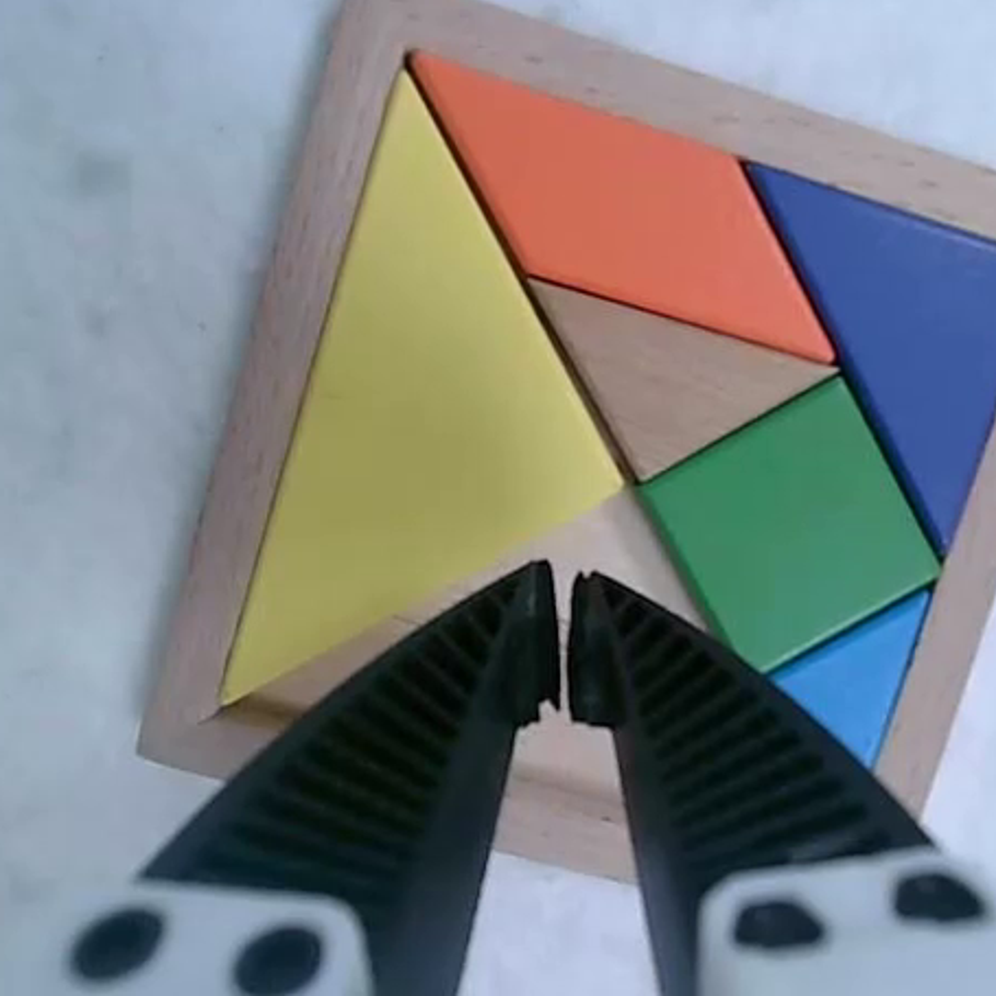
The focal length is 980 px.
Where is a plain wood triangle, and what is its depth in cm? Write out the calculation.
Pixel: (666, 392)
Edge pixels: (639, 471), (682, 324)
Span in the image = √((682 − 639)² + (471 − 324)²) = 153 px
Actual span ≈ 2.4 cm
Distance = focal length × actual span ÷ span in the image = 980 × 2.4 ÷ 153 = 15.4 cm
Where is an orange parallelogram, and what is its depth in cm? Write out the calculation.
Pixel: (622, 209)
Edge pixels: (596, 295), (650, 126)
Span in the image = √((650 − 596)² + (295 − 126)²) = 177 px
Actual span ≈ 2.7 cm
Distance = focal length × actual span ÷ span in the image = 980 × 2.7 ÷ 177 = 14.9 cm
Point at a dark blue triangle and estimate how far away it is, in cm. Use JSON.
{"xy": [909, 340], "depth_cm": 15.5}
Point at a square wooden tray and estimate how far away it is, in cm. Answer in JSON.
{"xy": [732, 119], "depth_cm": 15.2}
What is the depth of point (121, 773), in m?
0.158
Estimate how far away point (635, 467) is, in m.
0.153
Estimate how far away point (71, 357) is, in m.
0.157
